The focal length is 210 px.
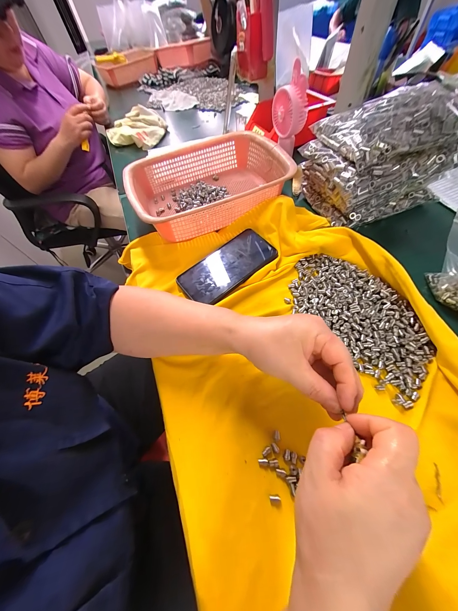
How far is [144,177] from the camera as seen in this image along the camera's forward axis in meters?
0.448

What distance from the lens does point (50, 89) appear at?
718mm

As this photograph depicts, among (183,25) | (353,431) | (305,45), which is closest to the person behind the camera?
(353,431)

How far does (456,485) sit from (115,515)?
326 mm

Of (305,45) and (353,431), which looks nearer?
(353,431)

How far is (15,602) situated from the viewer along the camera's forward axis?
0.128 metres

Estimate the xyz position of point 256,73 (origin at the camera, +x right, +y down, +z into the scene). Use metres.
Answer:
(0.065, -0.554, 0.511)

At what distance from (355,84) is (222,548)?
24.34 inches

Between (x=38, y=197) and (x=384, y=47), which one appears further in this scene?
(x=38, y=197)

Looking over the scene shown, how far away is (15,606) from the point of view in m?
0.127

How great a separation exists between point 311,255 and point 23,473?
407 millimetres

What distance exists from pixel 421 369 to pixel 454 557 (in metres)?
0.161

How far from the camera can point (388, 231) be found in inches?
17.69

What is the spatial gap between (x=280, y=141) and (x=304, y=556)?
0.593 m

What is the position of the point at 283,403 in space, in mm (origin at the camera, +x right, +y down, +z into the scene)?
(65, 117, 255)

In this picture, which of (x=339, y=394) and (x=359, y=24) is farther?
(x=359, y=24)

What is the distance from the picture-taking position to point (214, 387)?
10.54 inches

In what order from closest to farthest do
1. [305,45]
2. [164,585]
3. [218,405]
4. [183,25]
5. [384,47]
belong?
[218,405], [164,585], [384,47], [305,45], [183,25]

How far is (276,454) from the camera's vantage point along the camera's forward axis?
227mm

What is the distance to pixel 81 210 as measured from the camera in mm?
889

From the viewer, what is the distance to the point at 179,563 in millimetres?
346

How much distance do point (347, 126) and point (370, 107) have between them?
0.169ft

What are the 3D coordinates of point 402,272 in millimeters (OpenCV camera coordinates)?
(237, -45, 292)
